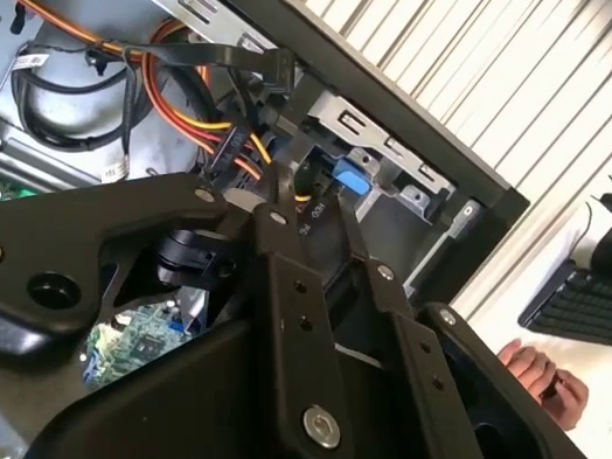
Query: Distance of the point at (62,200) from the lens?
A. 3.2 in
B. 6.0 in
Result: A
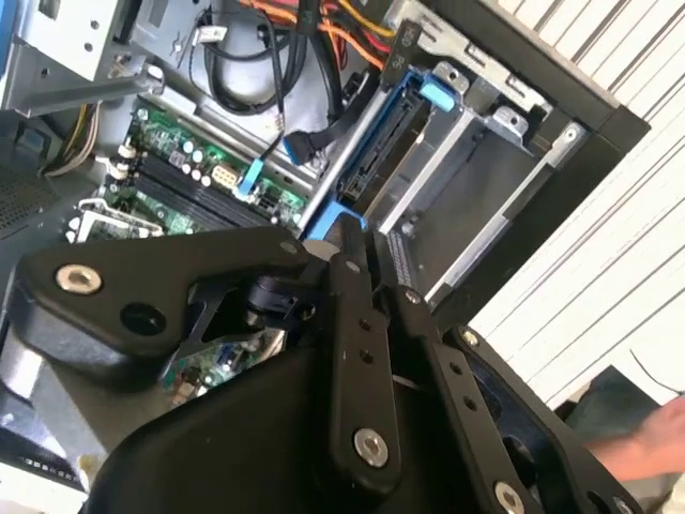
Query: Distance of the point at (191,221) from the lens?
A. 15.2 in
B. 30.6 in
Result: A
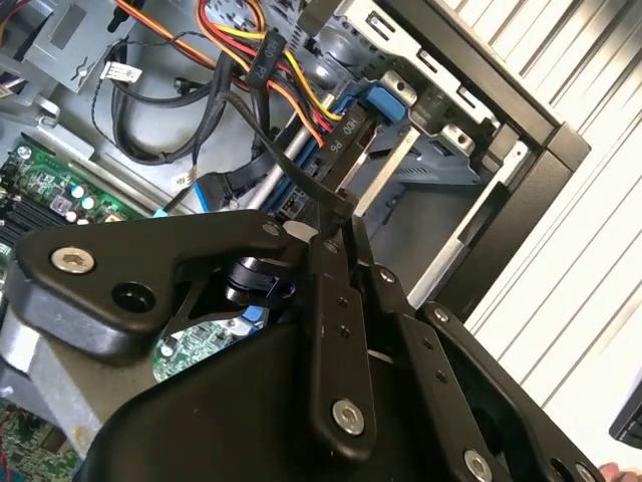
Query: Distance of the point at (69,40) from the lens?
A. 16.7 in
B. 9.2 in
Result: B
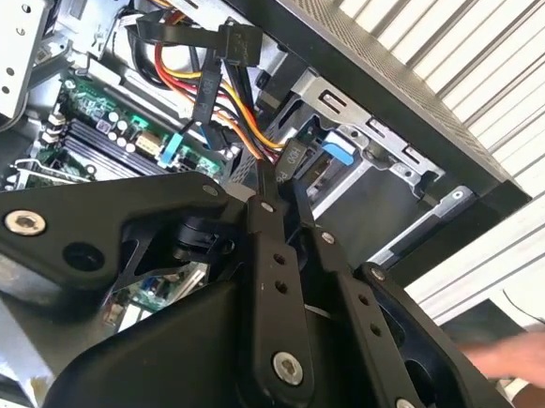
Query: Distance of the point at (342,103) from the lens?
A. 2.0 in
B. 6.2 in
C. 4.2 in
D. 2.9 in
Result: B
